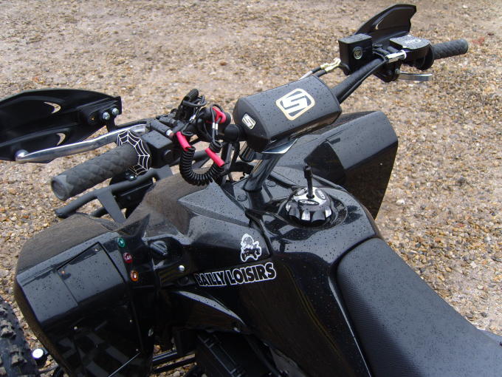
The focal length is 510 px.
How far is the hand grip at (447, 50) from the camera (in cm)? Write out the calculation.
Endpoints: (432, 52), (468, 45)
True size ≈ 7.0 cm
Size in pixels = √((468 − 432)² + (52 − 45)²) = 37 px
Depth = focal length × true size / size in pixels = 510 × 7.0 / 37 = 96.5 cm
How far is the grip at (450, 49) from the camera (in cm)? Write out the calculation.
Endpoints: (432, 52), (468, 45)
True size ≈ 7.0 cm
Size in pixels = √((468 − 432)² + (52 − 45)²) = 37 px
Depth = focal length × true size / size in pixels = 510 × 7.0 / 37 = 96.5 cm
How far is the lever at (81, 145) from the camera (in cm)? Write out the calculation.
Endpoints: (15, 160), (145, 131)
True size ≈ 17.1 cm
Size in pixels = √((145 − 15)² + (160 − 131)²) = 133 px
Depth = focal length × true size / size in pixels = 510 × 17.1 / 133 = 65.6 cm
